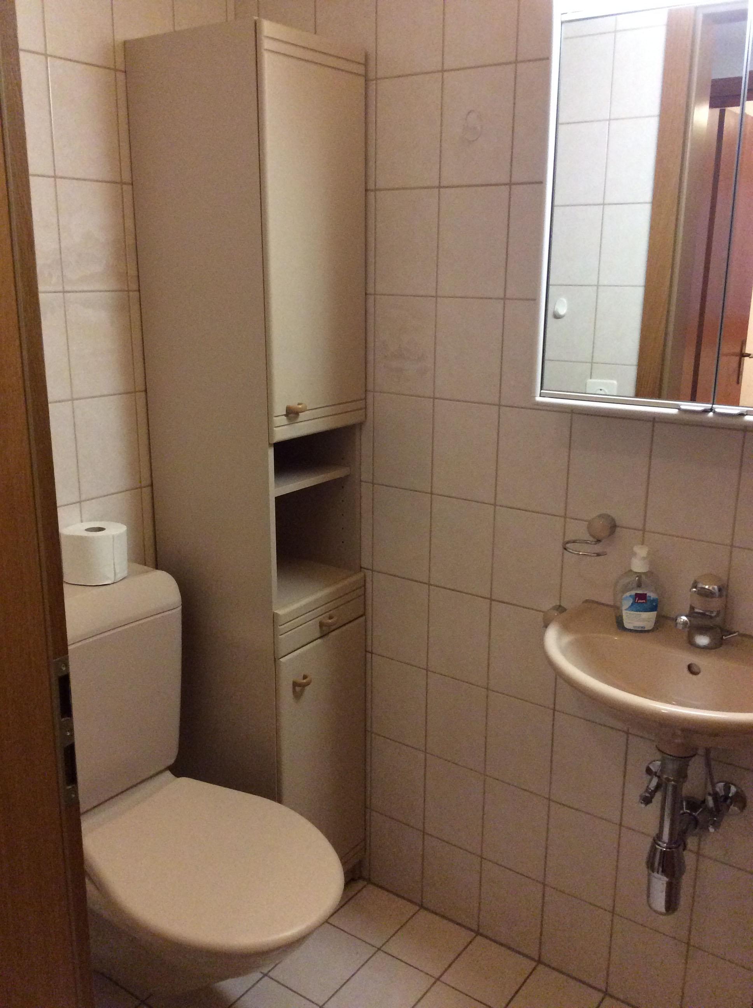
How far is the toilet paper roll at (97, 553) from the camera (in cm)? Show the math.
Edge pixels: (61, 553), (127, 553)
Actual size ≈ 12.4 cm
Apparent size = 127 − 61 = 66 px
Focal length ≈ 930 px
Depth = focal length × actual size ÷ apparent size = 930 × 12.4 ÷ 66 = 174.7 cm
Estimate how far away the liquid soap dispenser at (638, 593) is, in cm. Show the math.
Edge pixels: (636, 545), (636, 632)
Actual size ≈ 15.2 cm
Apparent size = 632 − 545 = 87 px
Depth = focal length × actual size ÷ apparent size = 930 × 15.2 ÷ 87 = 162.5 cm
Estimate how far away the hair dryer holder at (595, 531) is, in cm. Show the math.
Edge pixels: (571, 553), (613, 516)
Actual size ≈ 10.0 cm
Apparent size = √((613 − 571)² + (553 − 516)²) = 56 px
Depth = focal length × actual size ÷ apparent size = 930 × 10.0 ÷ 56 = 166.1 cm
